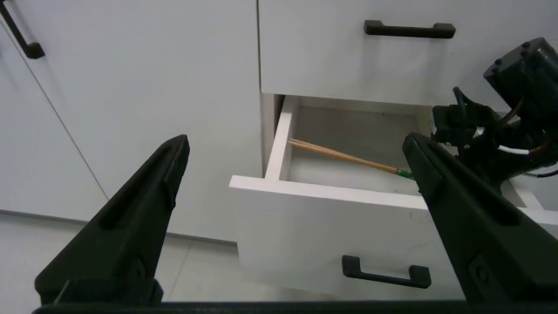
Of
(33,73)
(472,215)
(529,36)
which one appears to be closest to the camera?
(472,215)

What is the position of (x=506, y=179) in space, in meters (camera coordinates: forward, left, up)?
(0.347, -0.282, -0.023)

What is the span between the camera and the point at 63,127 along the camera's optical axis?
53.2 centimetres

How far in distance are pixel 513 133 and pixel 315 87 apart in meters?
0.244

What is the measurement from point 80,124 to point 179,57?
0.258 m

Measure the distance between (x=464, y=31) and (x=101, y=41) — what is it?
1.597 ft

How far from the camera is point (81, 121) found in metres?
0.515

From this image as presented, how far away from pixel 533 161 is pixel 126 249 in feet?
1.319

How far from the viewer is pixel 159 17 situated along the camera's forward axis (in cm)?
37.6

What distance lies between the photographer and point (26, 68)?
0.460 meters

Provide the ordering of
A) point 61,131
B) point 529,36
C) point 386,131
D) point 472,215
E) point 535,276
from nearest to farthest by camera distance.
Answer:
point 535,276 → point 472,215 → point 529,36 → point 61,131 → point 386,131

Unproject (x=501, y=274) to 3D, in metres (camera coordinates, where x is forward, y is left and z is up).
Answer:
(0.074, -0.059, -0.030)

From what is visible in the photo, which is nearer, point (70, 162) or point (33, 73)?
point (33, 73)

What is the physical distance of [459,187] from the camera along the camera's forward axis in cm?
9.5

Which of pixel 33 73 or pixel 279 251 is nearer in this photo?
pixel 279 251

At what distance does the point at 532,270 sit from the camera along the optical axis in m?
0.067

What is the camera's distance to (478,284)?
8.3 centimetres

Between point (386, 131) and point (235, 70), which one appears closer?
point (235, 70)

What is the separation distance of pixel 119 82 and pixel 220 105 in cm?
16.3

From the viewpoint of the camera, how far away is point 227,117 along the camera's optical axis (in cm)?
46.6

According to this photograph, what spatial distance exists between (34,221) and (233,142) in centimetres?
75.4

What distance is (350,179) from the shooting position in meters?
0.539

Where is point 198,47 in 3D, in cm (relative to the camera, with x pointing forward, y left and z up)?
(39.6, 11.0, 15.7)
